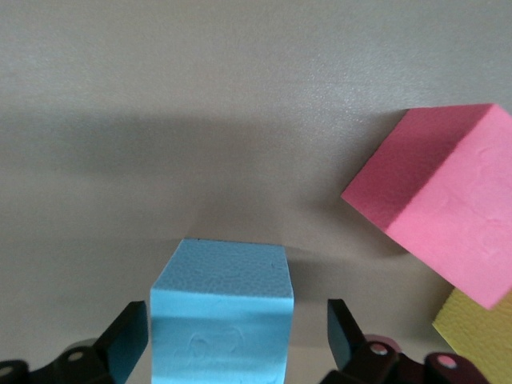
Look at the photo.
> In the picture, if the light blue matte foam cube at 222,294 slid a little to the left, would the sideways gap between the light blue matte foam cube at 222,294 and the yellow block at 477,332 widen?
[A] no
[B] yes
B
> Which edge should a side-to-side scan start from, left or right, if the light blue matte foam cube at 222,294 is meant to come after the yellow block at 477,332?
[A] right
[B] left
A
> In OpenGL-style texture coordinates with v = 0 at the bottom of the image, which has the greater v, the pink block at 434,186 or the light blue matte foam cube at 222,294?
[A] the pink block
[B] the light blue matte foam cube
A
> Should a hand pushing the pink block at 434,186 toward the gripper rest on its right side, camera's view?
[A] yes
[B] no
A
